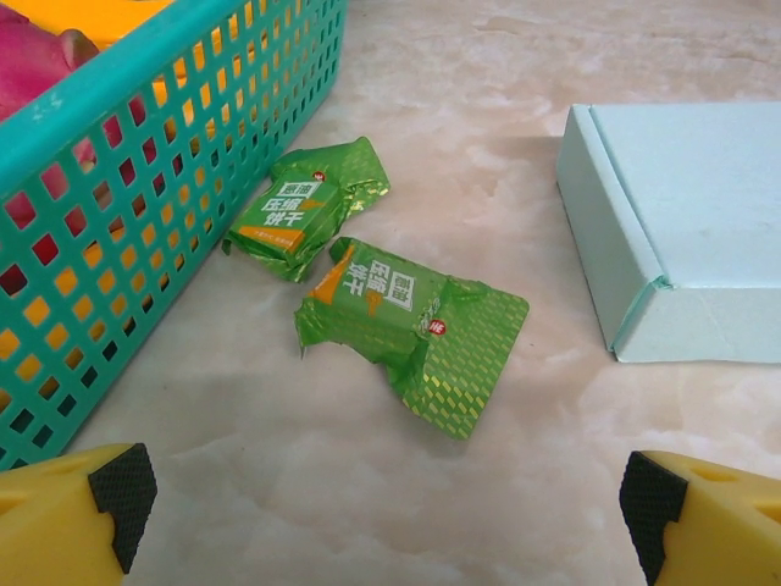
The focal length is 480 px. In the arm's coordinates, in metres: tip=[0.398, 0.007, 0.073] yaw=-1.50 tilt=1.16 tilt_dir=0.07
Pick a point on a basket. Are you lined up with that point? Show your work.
Basket: pixel (232, 134)
Spot straight below the gripper: (387, 547)
Gap right in the image ≈ -0.061 m
Gap up in the image ≈ 0.136 m
Image right, in the arm's axes = (cos(yaw), sin(yaw)) = (cos(-1.50), sin(-1.50)) = (0.071, -0.997)
Image up, in the arm's axes = (-sin(yaw), cos(yaw)) = (0.997, 0.071)
Move = gap right × image right + gap up × image up = -0.061 × (0.071, -0.997) + 0.136 × (0.997, 0.071) = (0.131, 0.070) m
Target = tip + move = (0.398, 0.007) + (0.131, 0.070) = (0.529, 0.077) m
Distance to move = √(0.131² + 0.070²) = 0.149 m
Lined up (within 0.02 m)? 0.149 ≥ 0.02, so no
